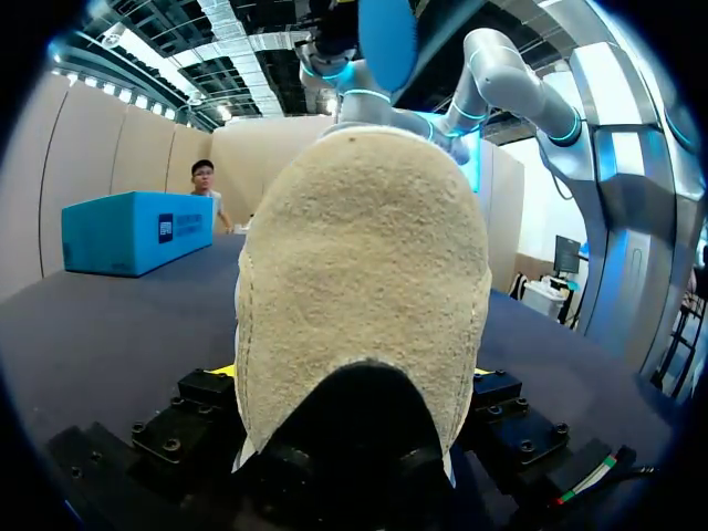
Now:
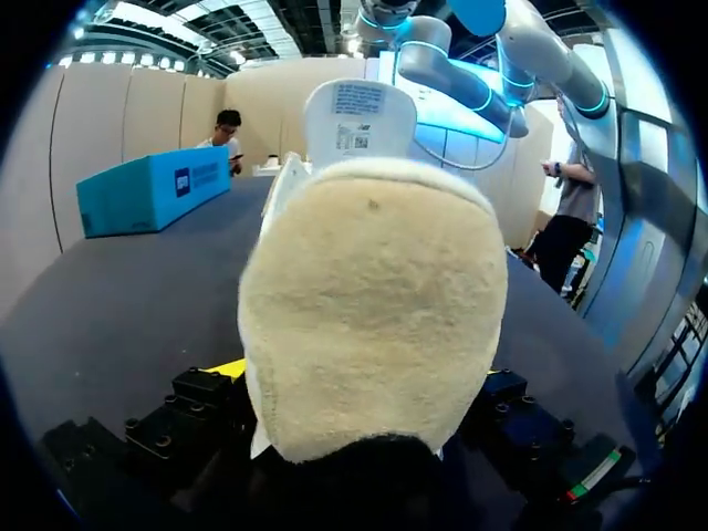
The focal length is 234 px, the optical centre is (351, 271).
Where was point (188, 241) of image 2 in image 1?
[168, 290]
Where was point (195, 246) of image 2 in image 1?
[175, 295]
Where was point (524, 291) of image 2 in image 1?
[528, 325]
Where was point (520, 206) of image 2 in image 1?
[499, 251]
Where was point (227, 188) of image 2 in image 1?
[209, 243]
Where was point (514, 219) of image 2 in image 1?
[494, 265]
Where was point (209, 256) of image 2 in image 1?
[191, 306]
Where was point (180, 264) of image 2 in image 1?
[159, 313]
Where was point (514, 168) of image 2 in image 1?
[490, 215]
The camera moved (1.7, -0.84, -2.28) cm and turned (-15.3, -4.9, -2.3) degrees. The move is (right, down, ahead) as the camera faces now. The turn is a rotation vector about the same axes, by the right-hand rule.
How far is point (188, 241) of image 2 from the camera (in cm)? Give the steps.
In image 1: (168, 290)
Lens distortion: too large to triangulate
Depth by eye ~ 28.5 cm
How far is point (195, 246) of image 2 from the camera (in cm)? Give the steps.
In image 1: (175, 295)
Lens distortion: too large to triangulate
Depth by eye ~ 27.4 cm
